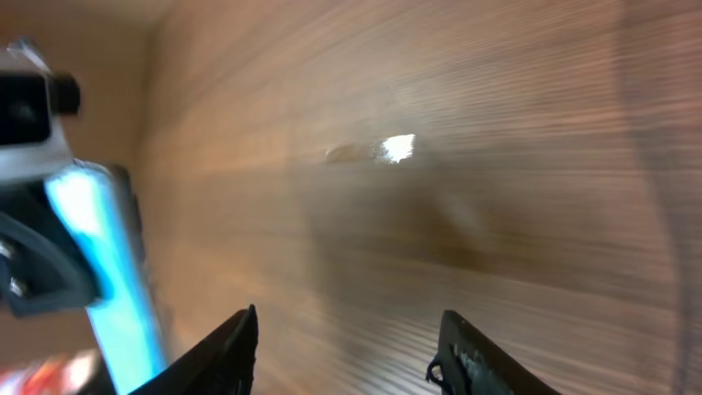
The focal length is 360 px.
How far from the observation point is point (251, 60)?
47.3 cm

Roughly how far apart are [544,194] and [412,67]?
0.451ft

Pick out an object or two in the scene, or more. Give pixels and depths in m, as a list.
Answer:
- phone (104, 263): 0.138 m

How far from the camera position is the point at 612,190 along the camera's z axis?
174 mm

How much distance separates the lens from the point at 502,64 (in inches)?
8.68

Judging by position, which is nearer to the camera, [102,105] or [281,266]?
[281,266]

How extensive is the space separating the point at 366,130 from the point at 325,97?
2.88 inches

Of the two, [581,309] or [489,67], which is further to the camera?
[489,67]

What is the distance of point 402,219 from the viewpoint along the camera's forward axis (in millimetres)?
268

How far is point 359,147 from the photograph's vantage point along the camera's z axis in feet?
1.010

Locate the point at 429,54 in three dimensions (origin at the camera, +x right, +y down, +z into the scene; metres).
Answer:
(0.061, -0.105, 0.262)

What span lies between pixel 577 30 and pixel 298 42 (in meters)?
0.282

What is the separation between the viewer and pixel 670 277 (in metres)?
0.156

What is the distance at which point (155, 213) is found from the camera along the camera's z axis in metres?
0.727

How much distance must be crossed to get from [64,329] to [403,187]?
2.720ft

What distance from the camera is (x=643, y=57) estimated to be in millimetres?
170

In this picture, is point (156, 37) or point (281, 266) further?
point (156, 37)

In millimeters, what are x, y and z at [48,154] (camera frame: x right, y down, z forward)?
(-155, -22, 183)
